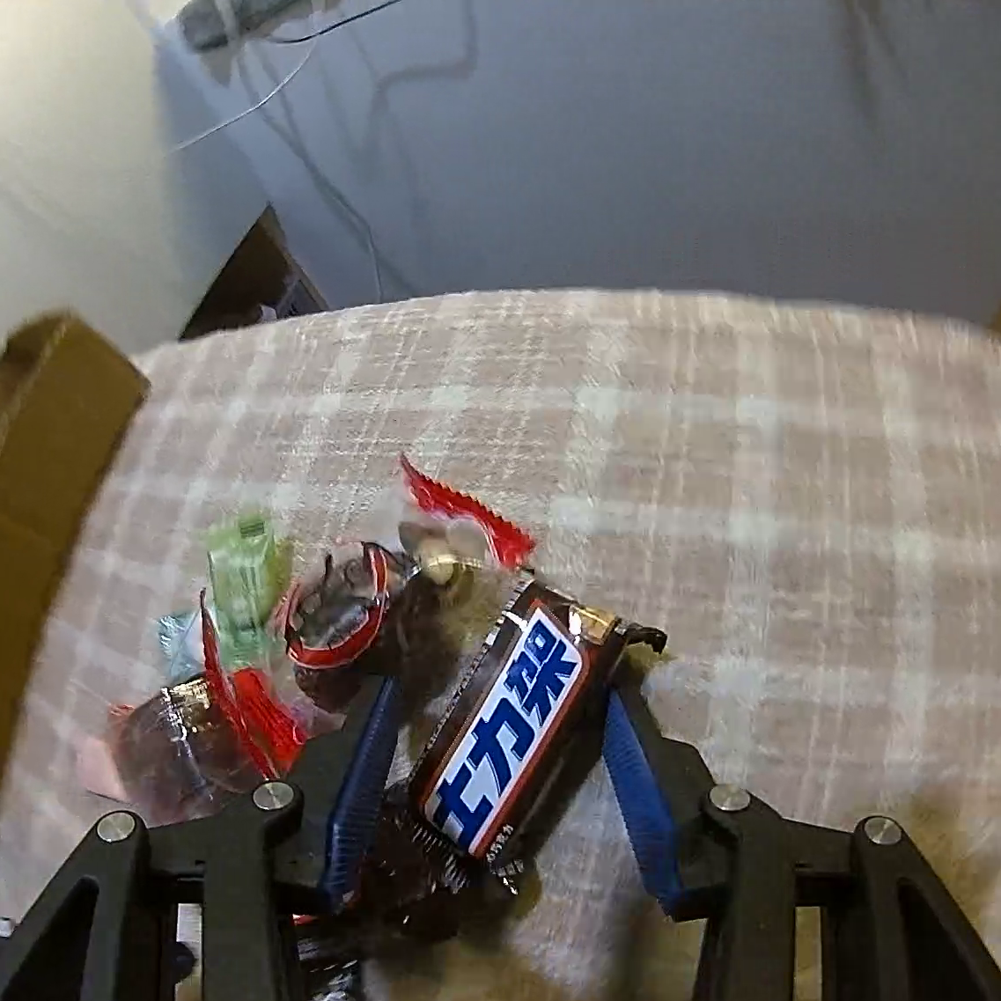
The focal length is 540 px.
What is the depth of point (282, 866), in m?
0.061
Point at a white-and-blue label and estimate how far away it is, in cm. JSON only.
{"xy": [510, 729], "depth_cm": 10.5}
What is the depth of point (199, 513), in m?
0.187
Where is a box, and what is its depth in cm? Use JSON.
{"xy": [40, 430], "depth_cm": 17.8}
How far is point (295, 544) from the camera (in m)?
0.166
